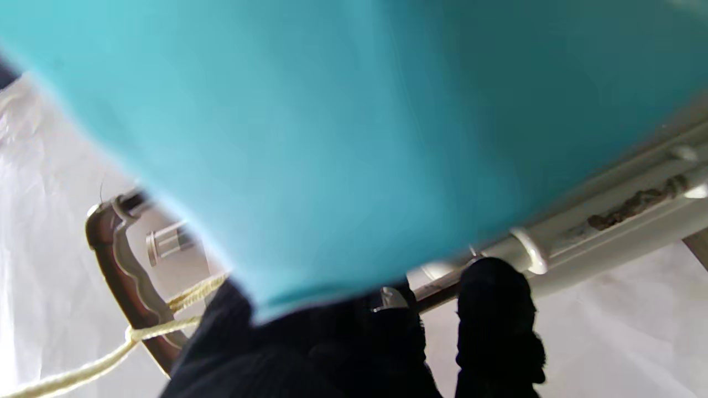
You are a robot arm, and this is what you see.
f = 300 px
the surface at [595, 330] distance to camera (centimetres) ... 33
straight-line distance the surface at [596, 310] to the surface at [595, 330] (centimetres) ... 2
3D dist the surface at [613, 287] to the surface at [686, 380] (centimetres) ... 10
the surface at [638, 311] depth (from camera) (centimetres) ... 32
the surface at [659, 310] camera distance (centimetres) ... 32
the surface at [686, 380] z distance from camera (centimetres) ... 30
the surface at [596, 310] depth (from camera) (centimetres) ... 33
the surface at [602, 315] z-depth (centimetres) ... 33
